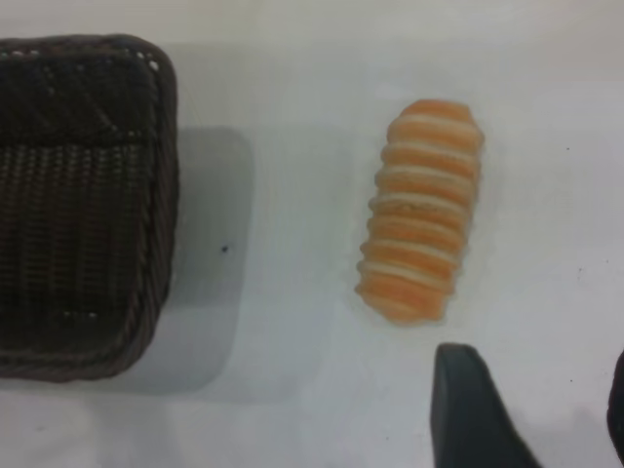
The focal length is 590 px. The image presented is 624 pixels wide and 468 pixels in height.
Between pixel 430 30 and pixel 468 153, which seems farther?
pixel 430 30

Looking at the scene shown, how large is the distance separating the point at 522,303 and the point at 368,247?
0.326 feet

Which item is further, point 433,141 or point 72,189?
point 72,189

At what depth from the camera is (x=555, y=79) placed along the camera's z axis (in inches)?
15.93

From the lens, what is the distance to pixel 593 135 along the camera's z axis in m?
0.385

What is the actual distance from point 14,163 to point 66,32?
0.489 feet

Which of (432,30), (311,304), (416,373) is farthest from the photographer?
(432,30)

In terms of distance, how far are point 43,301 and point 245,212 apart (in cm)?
15.8

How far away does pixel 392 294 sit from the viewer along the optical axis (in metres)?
0.346

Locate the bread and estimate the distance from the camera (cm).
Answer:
(421, 224), 35.2 cm

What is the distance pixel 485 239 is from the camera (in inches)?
15.04

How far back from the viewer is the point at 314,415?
37.5 centimetres

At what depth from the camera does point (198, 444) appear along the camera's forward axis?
38.9 centimetres

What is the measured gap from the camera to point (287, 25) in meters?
0.482

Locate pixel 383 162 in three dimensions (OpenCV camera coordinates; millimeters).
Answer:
(50, -50, 387)

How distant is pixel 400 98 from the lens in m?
0.433

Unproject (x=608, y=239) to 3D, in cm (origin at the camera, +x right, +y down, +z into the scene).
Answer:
(18.2, 0.0, 36.2)

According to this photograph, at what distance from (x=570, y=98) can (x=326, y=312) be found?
21.6 cm
